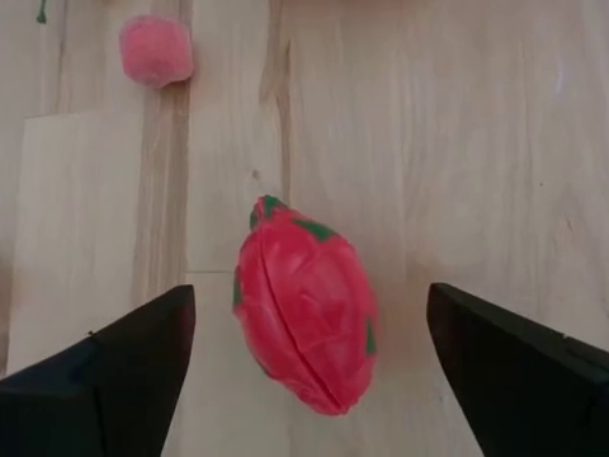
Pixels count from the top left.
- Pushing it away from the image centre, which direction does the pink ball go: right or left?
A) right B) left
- B
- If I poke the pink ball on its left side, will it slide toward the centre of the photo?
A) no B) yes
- B
